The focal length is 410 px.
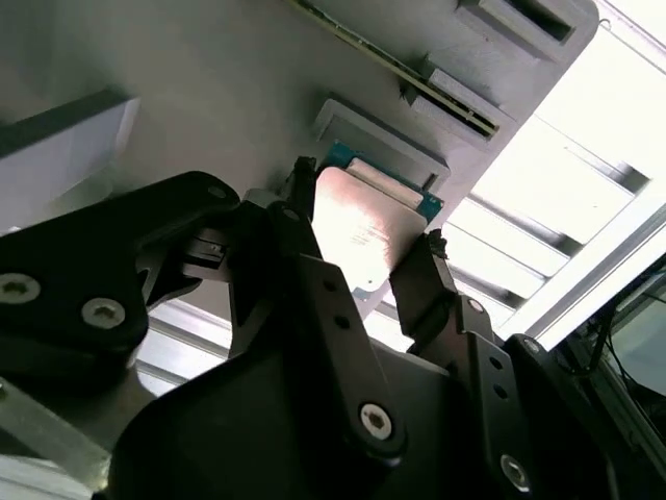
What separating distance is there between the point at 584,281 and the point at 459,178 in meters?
0.096

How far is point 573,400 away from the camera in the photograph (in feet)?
0.304

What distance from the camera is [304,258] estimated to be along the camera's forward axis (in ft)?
0.297

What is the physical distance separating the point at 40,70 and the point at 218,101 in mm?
73

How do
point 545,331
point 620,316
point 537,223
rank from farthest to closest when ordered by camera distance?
1. point 620,316
2. point 545,331
3. point 537,223

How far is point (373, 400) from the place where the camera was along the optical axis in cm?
6.5

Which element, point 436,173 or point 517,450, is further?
point 436,173

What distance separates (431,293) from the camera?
131mm

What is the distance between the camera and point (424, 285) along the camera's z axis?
0.137 meters

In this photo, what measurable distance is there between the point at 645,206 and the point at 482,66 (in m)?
0.108

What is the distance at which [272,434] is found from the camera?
6.2cm

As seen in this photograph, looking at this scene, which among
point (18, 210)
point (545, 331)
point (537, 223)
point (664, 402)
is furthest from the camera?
point (664, 402)

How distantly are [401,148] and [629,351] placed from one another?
52.07 inches

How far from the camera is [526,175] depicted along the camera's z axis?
0.185 m

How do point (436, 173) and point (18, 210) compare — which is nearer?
point (18, 210)

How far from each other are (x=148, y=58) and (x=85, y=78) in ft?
0.094

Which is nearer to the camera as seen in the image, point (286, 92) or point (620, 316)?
point (286, 92)

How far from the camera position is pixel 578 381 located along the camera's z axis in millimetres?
946

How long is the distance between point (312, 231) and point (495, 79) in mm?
104

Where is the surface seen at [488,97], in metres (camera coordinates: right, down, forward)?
(0.062, -0.059, 0.162)

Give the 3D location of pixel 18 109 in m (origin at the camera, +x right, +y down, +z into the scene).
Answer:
(-0.134, -0.059, 0.174)

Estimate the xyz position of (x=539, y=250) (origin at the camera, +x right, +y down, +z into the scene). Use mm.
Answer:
(104, 1, 206)

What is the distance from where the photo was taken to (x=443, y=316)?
4.73 inches
